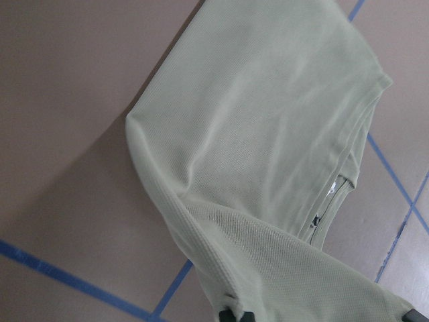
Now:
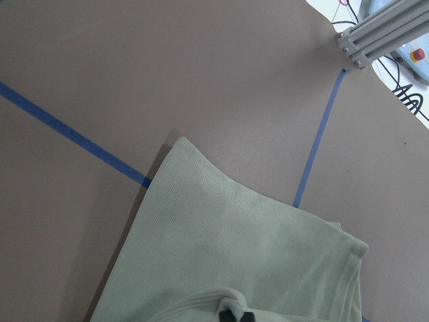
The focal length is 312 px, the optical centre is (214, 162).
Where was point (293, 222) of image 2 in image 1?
[340, 37]
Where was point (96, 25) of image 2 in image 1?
out of view
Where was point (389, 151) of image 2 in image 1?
[425, 15]
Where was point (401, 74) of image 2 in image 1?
out of view
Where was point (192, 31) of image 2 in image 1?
out of view
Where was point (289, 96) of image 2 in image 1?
out of view
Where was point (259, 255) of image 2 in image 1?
[310, 50]
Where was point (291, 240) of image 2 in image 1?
[335, 51]
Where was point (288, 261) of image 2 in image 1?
[329, 67]
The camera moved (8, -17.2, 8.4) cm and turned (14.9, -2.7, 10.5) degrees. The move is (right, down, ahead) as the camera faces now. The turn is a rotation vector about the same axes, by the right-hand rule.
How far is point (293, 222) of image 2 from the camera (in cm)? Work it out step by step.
In image 1: (340, 37)
Lens distortion: small
Corrected for the turn = (340, 37) rotated by (-14.9, 2.7, -10.5) degrees = (331, 102)
Shift in y = 102 - 222 = -120 px
Pixels from centre = 102 - 162 = -60 px
Depth = (focal length * move down - pixels from centre * move ahead) / shift = (312 * (-17.2) - (-60) * 8.4) / (-120) = (-5366.4 - (-504)) / (-120) = -4862.4 / (-120) = 40.5 cm
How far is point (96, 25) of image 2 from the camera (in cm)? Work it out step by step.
In image 1: out of view, so can't triangulate
Depth: about 33.4 cm
